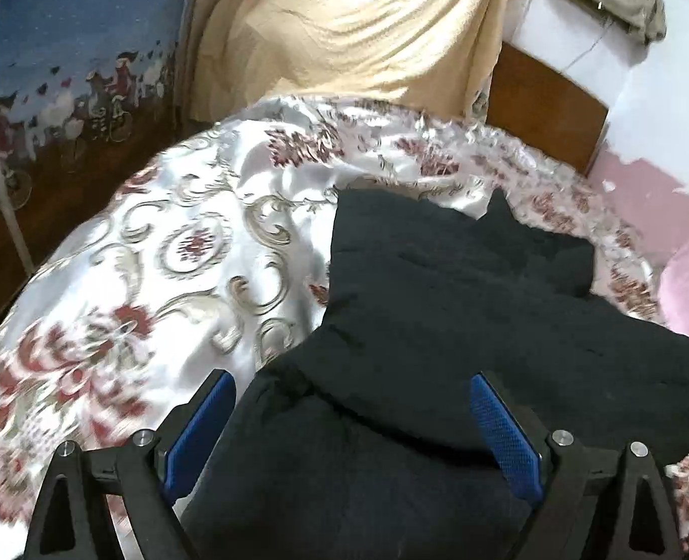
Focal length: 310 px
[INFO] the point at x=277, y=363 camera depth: 202 millimetres
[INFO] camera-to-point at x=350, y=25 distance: 835 millimetres
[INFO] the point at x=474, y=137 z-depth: 1049 millimetres
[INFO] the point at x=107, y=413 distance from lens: 125 millimetres
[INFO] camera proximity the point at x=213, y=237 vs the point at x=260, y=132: the point at x=213, y=237
